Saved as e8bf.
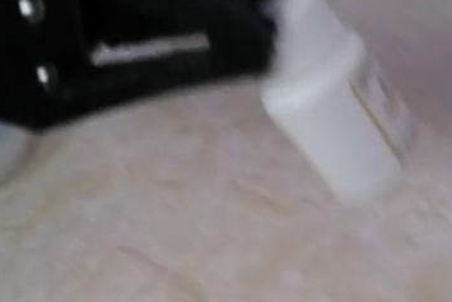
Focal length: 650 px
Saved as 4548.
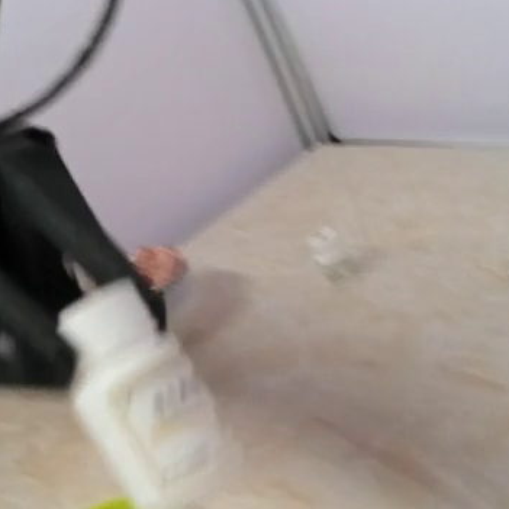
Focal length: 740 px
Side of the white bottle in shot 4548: left.
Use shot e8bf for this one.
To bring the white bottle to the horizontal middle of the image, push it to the left.
